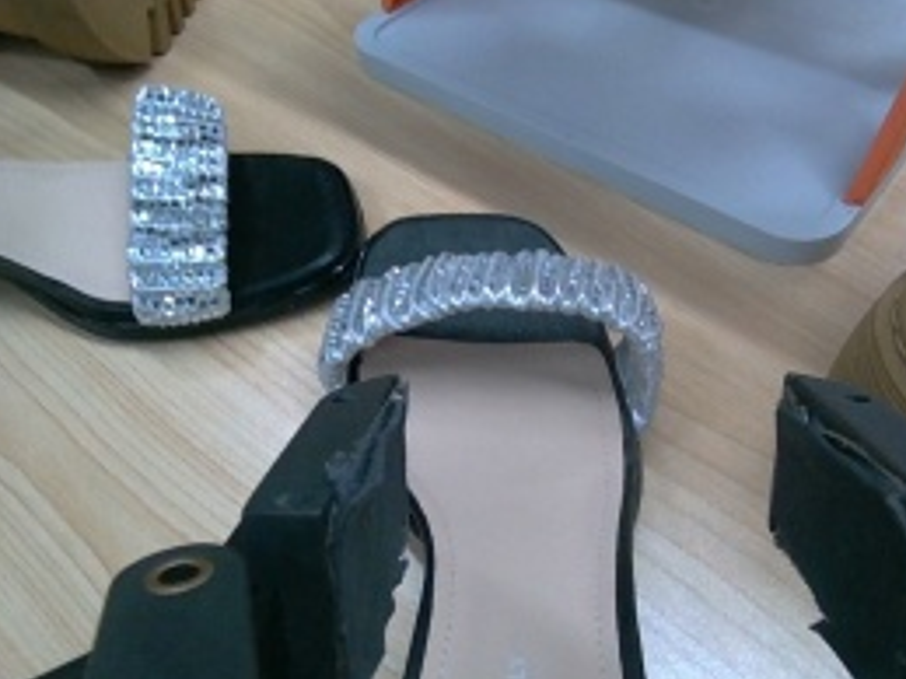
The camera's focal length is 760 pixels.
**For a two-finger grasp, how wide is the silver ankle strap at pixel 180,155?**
29 millimetres

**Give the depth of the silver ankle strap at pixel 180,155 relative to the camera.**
254 millimetres

